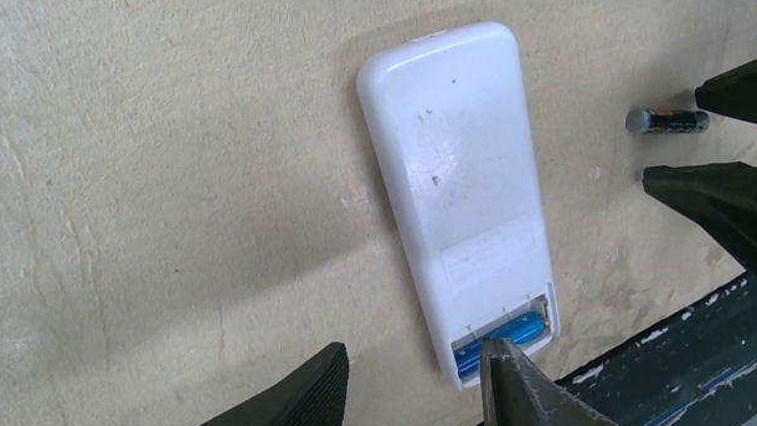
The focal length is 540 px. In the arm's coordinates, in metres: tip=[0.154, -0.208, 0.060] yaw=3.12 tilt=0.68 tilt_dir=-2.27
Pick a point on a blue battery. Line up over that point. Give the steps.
Blue battery: at (524, 328)
Where the gripper would land: (360, 283)
Offset right in the picture ~ 0.066 m
Offset up in the picture ~ -0.028 m
Picture right, in the arm's axes = (cos(yaw), sin(yaw)) = (cos(3.12), sin(3.12)) = (-1.000, 0.022)
Picture up, in the arm's axes = (-sin(yaw), cos(yaw)) = (-0.022, -1.000)
Move = offset right * picture right + offset up * picture up = 0.066 * (-1.000, 0.022) + (-0.028) * (-0.022, -1.000) = (-0.065, 0.029) m
Target = tip + move = (0.154, -0.208) + (-0.065, 0.029) = (0.089, -0.179) m
Length of the move = sqrt((-0.065)**2 + 0.029**2) = 0.071 m
Already lined up (within 0.02 m)? 0.071 >= 0.02, so no
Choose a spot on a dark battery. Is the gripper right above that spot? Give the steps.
Dark battery: at (644, 122)
Where the gripper would land: (360, 283)
Offset right in the picture ~ 0.124 m
Offset up in the picture ~ 0.055 m
Picture right, in the arm's axes = (cos(yaw), sin(yaw)) = (cos(3.12), sin(3.12)) = (-1.000, 0.022)
Picture up, in the arm's axes = (-sin(yaw), cos(yaw)) = (-0.022, -1.000)
Move = offset right * picture right + offset up * picture up = 0.124 * (-1.000, 0.022) + 0.055 * (-0.022, -1.000) = (-0.125, -0.052) m
Target = tip + move = (0.154, -0.208) + (-0.125, -0.052) = (0.029, -0.260) m
Length of the move = sqrt((-0.125)**2 + (-0.052)**2) = 0.135 m
Lined up (within 0.02 m)? 0.135 >= 0.02, so no
